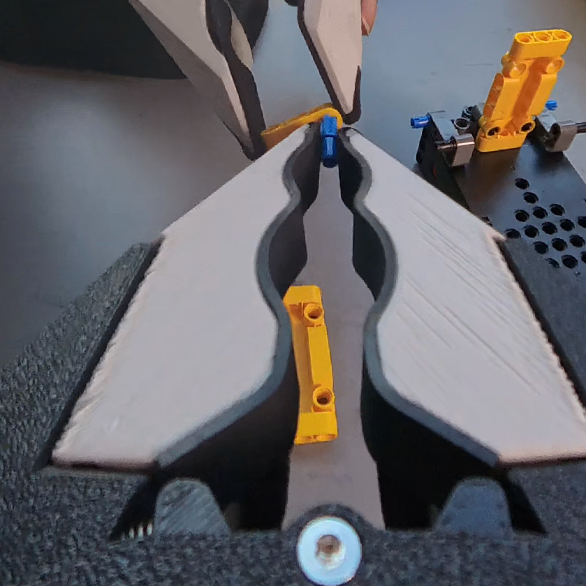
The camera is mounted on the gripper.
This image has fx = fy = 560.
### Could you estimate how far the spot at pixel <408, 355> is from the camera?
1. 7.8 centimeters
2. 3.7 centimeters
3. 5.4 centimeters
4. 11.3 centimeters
1. 7.8 centimeters

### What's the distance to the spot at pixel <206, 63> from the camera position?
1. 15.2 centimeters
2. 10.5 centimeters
1. 15.2 centimeters

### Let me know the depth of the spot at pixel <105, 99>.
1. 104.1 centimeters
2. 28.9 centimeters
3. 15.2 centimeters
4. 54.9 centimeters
2. 28.9 centimeters

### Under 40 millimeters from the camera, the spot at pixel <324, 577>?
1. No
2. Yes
1. No

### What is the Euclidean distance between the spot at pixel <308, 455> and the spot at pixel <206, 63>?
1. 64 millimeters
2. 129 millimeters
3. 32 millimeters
2. 129 millimeters

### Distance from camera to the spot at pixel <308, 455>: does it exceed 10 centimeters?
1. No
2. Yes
2. Yes

